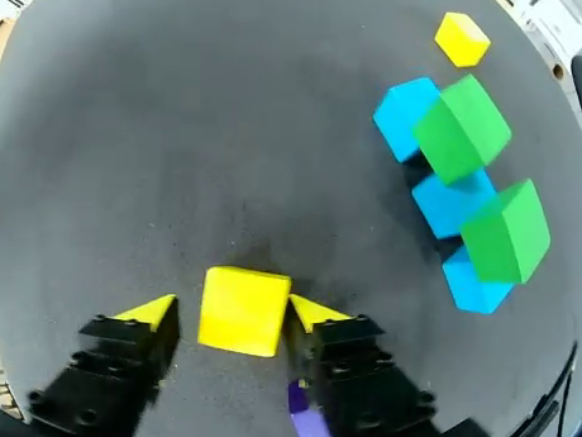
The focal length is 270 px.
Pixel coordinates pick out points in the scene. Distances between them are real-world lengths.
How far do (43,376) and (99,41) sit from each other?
0.275m

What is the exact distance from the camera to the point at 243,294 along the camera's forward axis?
9.2 cm

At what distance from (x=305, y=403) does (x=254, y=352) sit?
3.2 cm

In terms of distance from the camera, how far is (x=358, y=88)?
14.3 centimetres

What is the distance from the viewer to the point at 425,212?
12.8cm

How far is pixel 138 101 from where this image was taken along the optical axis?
13.5 centimetres

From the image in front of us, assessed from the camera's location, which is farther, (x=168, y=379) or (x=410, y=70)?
(x=410, y=70)

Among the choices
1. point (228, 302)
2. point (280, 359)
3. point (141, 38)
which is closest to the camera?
point (228, 302)

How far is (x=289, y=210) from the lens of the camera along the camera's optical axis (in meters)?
0.128

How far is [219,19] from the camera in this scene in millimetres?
149

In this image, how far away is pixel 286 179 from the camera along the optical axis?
0.131 meters

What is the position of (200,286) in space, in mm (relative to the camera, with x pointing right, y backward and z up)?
(-42, -120, -33)

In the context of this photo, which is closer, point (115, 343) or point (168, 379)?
point (115, 343)

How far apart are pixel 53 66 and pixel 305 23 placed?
0.226m

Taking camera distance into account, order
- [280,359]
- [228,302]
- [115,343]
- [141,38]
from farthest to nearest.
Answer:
[141,38], [280,359], [228,302], [115,343]

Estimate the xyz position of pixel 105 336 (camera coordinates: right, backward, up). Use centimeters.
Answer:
(-5.3, -6.0, -3.7)

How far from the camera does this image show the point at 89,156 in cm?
12.8

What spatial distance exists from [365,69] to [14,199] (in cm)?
26.9

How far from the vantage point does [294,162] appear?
133 millimetres

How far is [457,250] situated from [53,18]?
454 millimetres

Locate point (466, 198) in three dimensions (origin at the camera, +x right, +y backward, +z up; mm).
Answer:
(80, -102, 7)

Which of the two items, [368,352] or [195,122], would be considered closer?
[368,352]

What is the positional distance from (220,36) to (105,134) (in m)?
0.102
